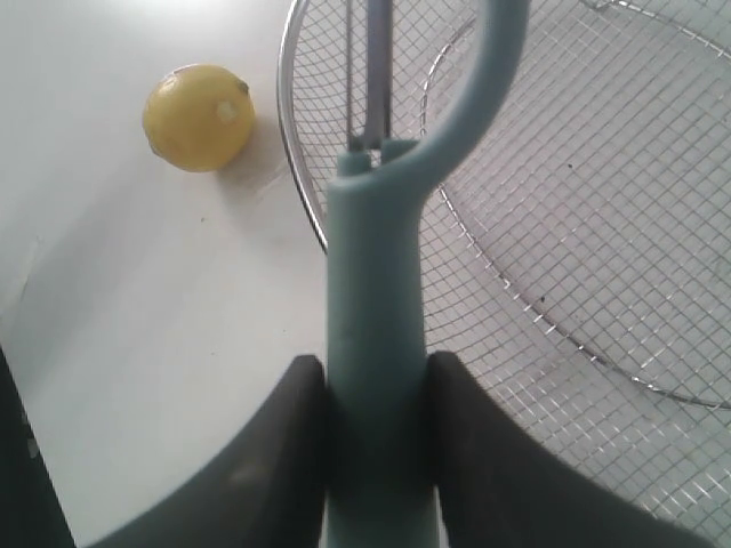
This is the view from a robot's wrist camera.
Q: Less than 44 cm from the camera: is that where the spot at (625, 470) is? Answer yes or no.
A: Yes
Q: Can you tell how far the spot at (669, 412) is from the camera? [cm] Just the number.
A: 21.8
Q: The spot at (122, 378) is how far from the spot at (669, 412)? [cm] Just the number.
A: 30.4
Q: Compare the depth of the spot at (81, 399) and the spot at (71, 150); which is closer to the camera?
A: spot at (81, 399)
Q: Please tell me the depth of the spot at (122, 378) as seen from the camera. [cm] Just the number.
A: 35.8
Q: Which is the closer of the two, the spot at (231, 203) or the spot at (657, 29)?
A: spot at (657, 29)
